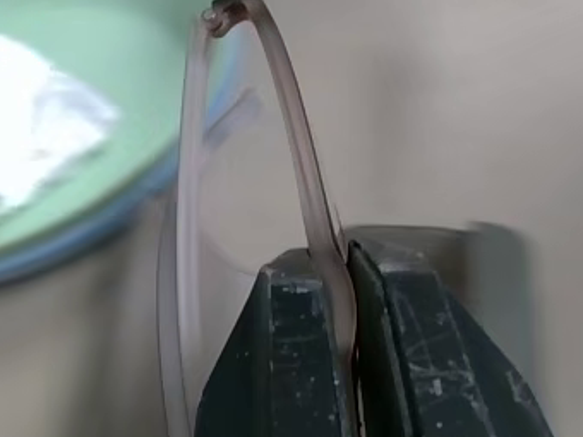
Give me the range from the camera to the spot at x=139, y=417. About 19.2 centimetres
Determine whether the mint green plate at x=60, y=17 is located at a distance greater than 20 centimetres from the camera. Yes
nearer the camera? the spot at x=400, y=98 or the spot at x=57, y=336 The spot at x=57, y=336
What is the depth value of the light blue plate at x=26, y=266? About 21.4 centimetres
does the camera sit more than 3 centimetres from the spot at x=415, y=395 Yes
So which is further, the spot at x=390, y=107 or the spot at x=19, y=47? The spot at x=19, y=47
What's the range from the camera to the spot at x=24, y=287? About 21.9 centimetres
